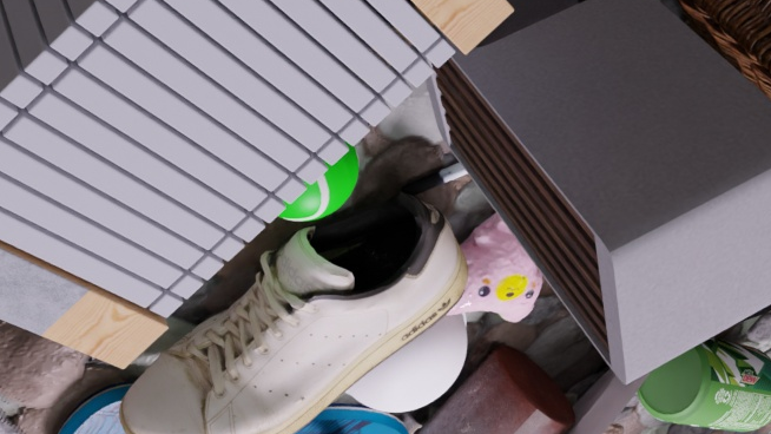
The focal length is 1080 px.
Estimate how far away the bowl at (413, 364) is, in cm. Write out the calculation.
Edge pixels: (354, 401), (466, 321)
Physical span ≈ 10.3 cm
Span in pixels = √((466 - 354)² + (401 - 321)²) = 138 px
Distance = focal length × physical span / span in pixels = 1080 × 10.3 / 138 = 80.6 cm
